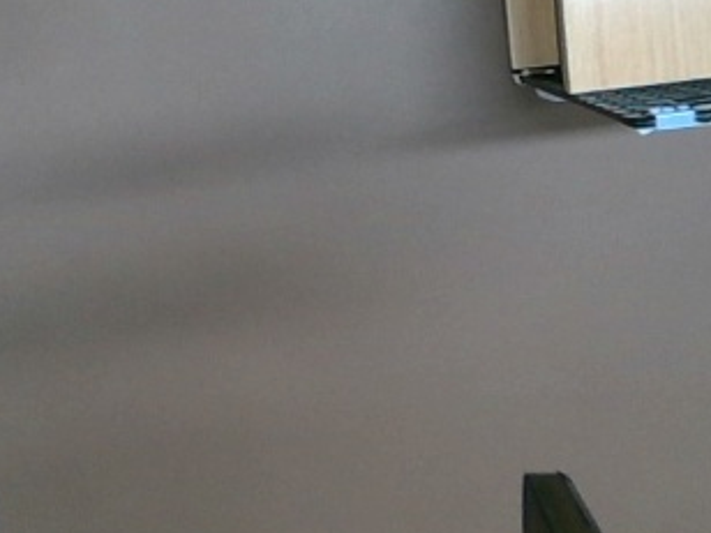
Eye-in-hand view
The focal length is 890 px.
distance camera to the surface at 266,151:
0.60 m
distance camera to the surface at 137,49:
0.58 m
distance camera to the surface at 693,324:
0.64 m
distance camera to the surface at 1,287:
0.63 m
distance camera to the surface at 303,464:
0.67 m
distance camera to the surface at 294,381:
0.65 m
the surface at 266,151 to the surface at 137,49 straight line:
0.11 m
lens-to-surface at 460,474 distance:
0.67 m
